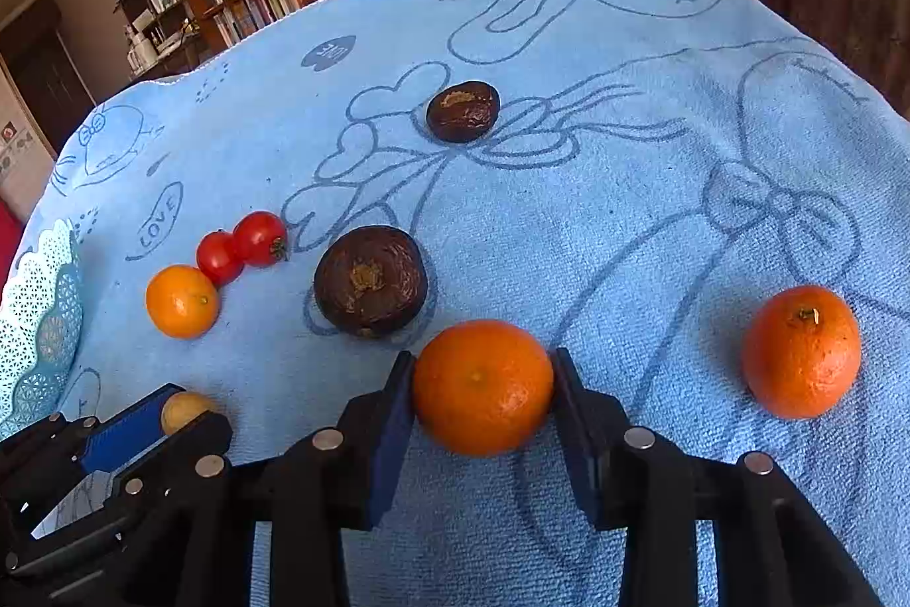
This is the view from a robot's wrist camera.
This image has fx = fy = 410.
Hey, how wide's the larger orange at pixel (481, 377)?
=> 1.5in
Which is closer to where the photo was taken from, the round orange fruit at pixel (802, 347) or the blue towel?
=> The round orange fruit
Which lies at a shorter distance from the camera: the dark brown round fruit at pixel (371, 282) or the larger orange at pixel (481, 377)?
=> The larger orange
